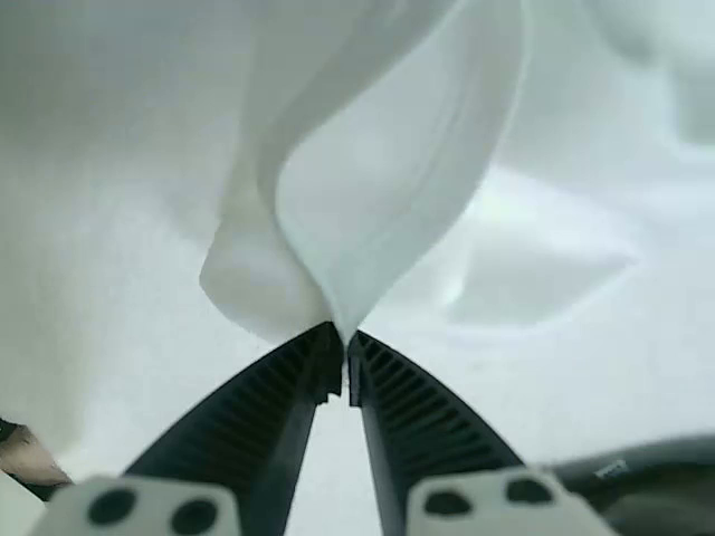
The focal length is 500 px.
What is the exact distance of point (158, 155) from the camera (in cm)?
16.1

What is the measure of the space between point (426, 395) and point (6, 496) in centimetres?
21.5

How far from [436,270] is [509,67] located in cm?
6.8

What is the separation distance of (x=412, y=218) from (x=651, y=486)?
0.15 meters

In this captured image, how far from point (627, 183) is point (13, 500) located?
276mm

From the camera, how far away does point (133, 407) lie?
20.4 cm

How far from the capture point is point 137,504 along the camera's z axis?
0.07 m

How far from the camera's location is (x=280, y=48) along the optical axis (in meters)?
0.15

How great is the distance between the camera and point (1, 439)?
0.21m

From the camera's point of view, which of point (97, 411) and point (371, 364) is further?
point (97, 411)

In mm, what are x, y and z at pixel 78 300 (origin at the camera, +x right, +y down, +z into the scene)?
(-105, 12, 184)

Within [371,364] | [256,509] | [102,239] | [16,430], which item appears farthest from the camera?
[16,430]

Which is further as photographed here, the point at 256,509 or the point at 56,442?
the point at 56,442

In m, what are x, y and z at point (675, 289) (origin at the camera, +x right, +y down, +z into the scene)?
(0.109, 0.008, 0.179)

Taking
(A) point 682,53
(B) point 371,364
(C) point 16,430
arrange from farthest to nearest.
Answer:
(C) point 16,430 > (A) point 682,53 > (B) point 371,364

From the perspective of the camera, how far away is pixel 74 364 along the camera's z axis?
195 millimetres

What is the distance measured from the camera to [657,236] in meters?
0.17

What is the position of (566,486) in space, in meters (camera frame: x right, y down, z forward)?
(0.087, 0.095, 0.220)

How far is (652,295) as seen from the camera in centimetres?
18.1

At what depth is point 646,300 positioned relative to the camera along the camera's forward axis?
7.15 inches

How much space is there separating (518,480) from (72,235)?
16.4 centimetres

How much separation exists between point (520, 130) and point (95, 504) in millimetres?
142

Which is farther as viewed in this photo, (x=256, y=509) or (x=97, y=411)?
(x=97, y=411)
